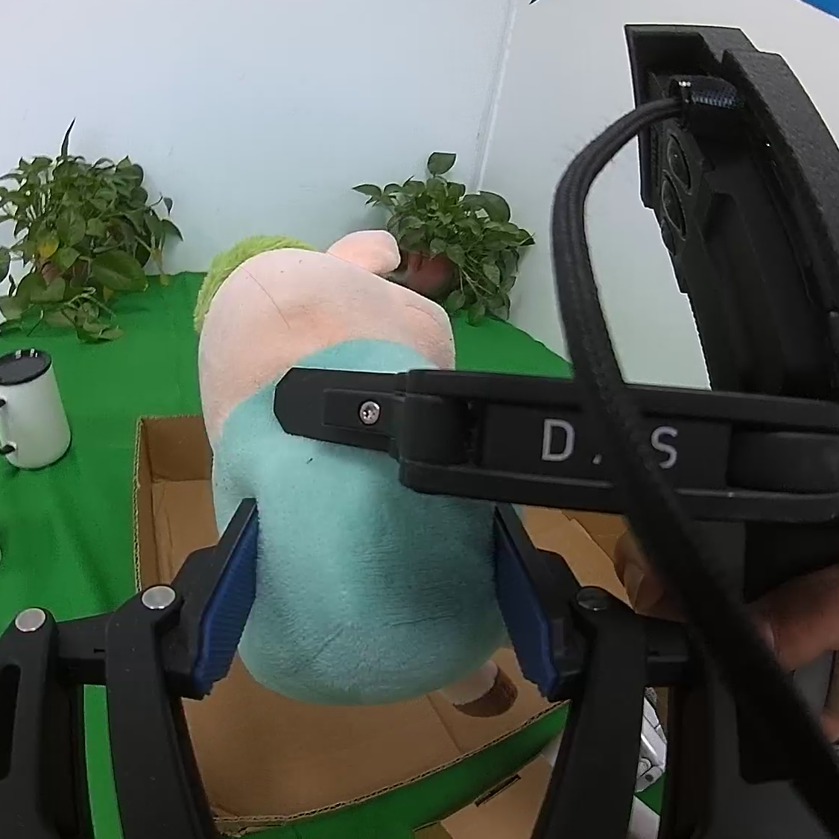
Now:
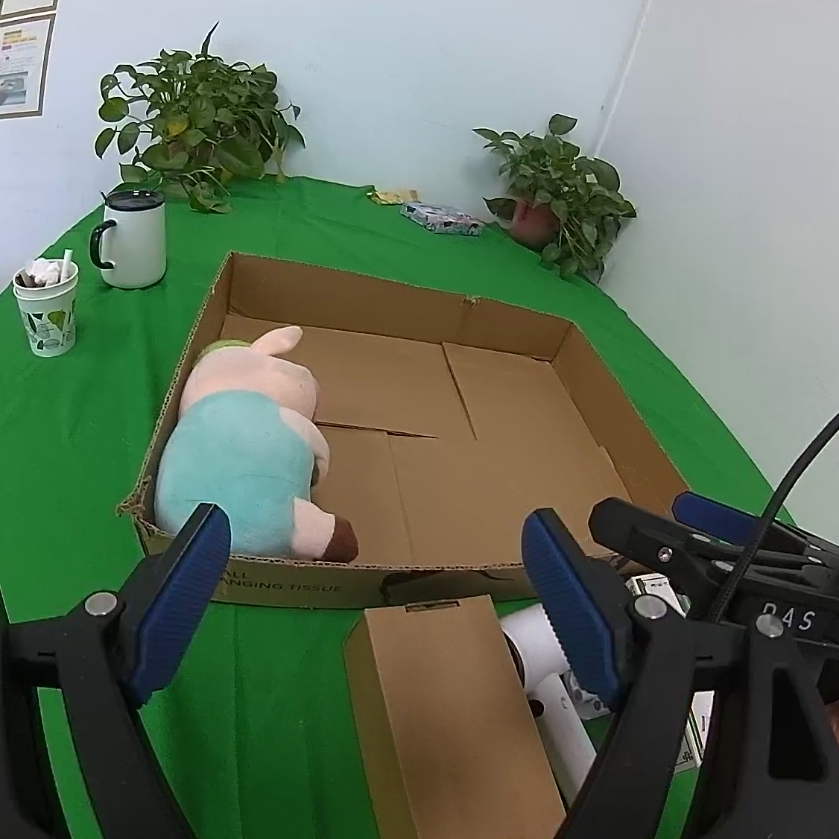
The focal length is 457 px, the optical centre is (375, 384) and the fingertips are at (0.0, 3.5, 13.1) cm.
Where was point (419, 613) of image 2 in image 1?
[487, 803]
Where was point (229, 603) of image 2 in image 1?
[288, 825]
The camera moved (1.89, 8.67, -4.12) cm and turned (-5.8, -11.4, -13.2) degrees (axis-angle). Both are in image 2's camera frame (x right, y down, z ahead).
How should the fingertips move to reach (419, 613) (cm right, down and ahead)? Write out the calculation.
Same point in image 1: (487, 803)
Lens distortion: too large to triangulate
Estimated depth ≈ 23.0 cm
Right of the camera ≈ 2.4 cm
Down from the camera ≈ 12.7 cm
Offset = (right, down, depth) − fingertips = (2.4, 12.7, 23.0) − (0.0, 3.5, 13.1) = (2.4, 9.2, 9.9) cm
Would closing now pinch that exact spot? no
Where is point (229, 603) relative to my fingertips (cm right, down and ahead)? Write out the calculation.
Same point in image 1: (288, 825)
Lens distortion: too large to triangulate
Estimated depth ≈ 24.3 cm
Right of the camera ≈ -8.8 cm
Down from the camera ≈ 13.2 cm
Offset = (right, down, depth) − fingertips = (-8.8, 13.2, 24.3) − (0.0, 3.5, 13.1) = (-8.8, 9.7, 11.2) cm
Would closing now pinch that exact spot? no
